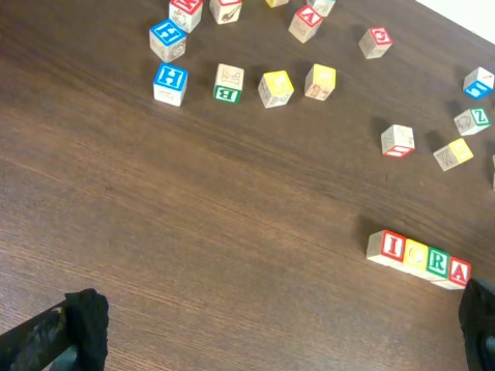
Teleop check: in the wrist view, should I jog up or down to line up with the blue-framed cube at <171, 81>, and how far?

0.016 m up

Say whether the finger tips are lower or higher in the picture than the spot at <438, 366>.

Higher

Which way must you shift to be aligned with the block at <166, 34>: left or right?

Left

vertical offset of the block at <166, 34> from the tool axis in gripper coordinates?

0.060 m up

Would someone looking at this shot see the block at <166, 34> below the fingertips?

No

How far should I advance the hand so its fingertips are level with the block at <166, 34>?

0.344 m

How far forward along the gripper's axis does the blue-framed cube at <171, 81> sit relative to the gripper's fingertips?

0.304 m

